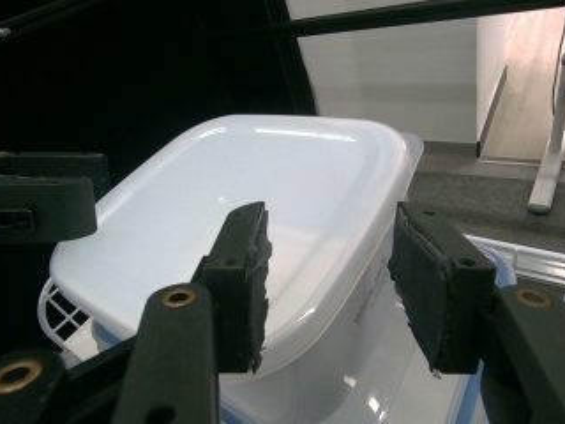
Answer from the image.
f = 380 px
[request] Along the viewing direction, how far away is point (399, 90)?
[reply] The depth is 1.60 meters.
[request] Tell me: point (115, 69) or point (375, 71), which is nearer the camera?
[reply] Point (115, 69) is nearer the lens.
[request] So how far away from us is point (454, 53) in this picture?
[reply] Roughly 1.39 meters.
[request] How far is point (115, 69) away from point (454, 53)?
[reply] Somewhere around 1.16 meters.
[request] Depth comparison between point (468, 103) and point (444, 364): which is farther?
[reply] Point (468, 103) is the more distant one.
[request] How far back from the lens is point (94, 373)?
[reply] The camera is 0.06 meters from point (94, 373).
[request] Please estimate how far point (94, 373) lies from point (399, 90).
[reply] Around 1.71 meters, point to point.
